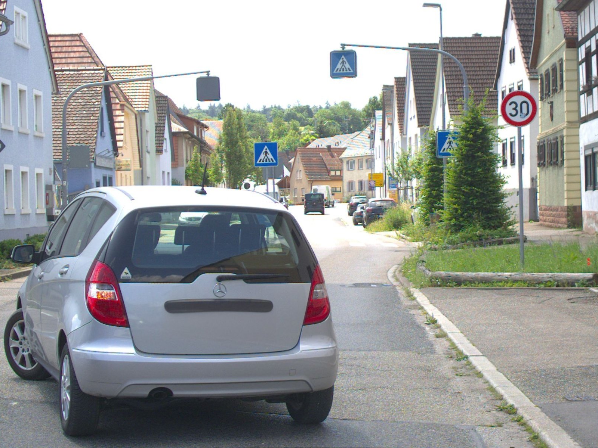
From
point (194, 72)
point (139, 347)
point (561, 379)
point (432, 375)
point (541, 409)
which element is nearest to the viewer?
point (139, 347)

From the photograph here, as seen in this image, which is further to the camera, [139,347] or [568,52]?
[568,52]

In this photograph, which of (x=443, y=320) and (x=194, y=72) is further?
(x=194, y=72)

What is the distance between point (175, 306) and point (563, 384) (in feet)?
12.8

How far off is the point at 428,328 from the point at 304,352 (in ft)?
24.1

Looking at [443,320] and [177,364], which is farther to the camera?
[443,320]

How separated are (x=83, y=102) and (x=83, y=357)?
148ft

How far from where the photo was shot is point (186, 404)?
25.4ft

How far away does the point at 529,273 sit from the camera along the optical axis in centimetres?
2013

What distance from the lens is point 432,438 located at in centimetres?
822

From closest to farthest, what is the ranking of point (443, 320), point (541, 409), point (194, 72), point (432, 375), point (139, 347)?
point (139, 347)
point (541, 409)
point (432, 375)
point (443, 320)
point (194, 72)

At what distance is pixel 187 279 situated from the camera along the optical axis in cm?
771

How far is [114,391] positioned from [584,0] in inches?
1312

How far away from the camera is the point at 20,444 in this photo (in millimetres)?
7873

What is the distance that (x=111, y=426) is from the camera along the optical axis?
813cm

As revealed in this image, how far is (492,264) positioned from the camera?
22214mm

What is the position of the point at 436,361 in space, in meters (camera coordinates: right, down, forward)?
(1.30, 1.30, 12.09)

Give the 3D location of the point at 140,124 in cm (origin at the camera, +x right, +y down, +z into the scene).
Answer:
(-792, -495, 6399)

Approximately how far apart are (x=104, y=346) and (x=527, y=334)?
286 inches

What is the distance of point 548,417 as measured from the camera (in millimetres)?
8857

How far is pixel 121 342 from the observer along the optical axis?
301 inches

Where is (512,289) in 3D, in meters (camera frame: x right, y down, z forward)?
(3.34, 1.02, 20.06)

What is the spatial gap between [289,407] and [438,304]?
389 inches
